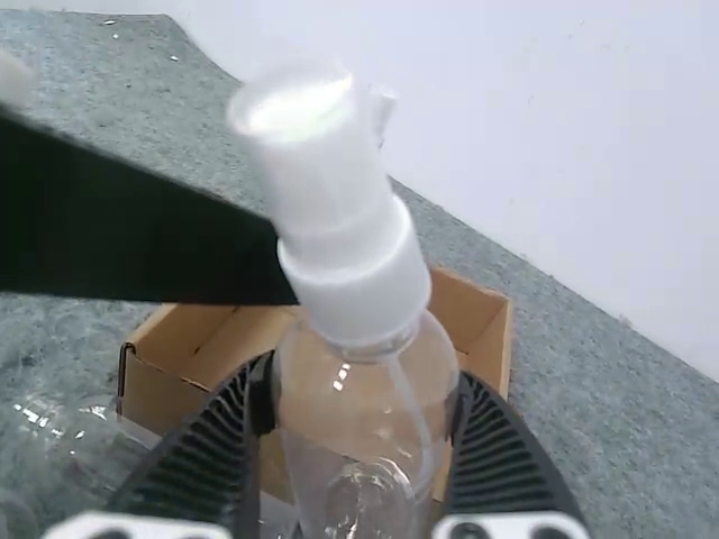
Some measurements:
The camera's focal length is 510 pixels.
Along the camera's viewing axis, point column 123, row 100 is 467 mm out.
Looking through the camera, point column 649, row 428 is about 339 mm away.
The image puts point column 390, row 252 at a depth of 81 mm.
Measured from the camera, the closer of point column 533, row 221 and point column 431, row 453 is point column 431, row 453.
